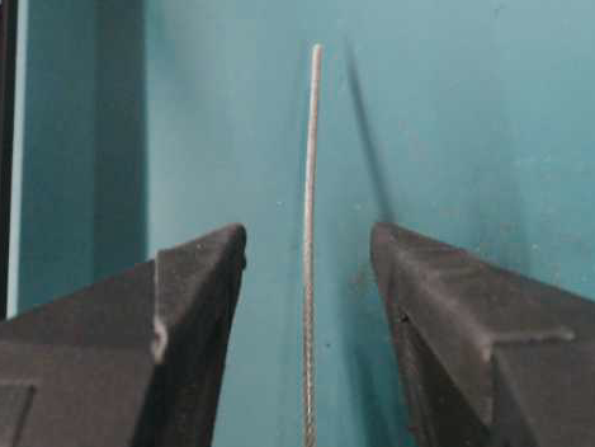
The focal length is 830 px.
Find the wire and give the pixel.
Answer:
(308,254)

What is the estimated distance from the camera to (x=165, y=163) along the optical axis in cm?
21.1

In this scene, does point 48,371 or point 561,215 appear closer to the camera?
point 48,371

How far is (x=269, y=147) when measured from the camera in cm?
20.9

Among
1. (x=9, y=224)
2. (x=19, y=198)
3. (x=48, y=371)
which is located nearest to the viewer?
(x=48, y=371)

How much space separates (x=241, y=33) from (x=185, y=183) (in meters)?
0.04

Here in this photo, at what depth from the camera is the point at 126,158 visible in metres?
0.21

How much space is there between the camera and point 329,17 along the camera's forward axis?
0.707 ft

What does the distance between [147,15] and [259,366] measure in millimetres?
98

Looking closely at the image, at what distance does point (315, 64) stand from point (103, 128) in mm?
58

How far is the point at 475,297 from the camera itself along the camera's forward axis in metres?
0.11

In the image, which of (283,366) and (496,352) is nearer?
(496,352)

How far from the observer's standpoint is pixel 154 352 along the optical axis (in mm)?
95

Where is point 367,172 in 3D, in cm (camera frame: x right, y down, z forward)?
(1.7, -1.3, 20.5)

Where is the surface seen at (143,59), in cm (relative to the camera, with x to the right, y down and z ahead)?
(-4.1, -4.4, 21.8)

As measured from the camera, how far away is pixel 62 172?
0.21 meters

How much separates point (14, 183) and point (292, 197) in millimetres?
73

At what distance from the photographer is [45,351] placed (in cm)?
9.1
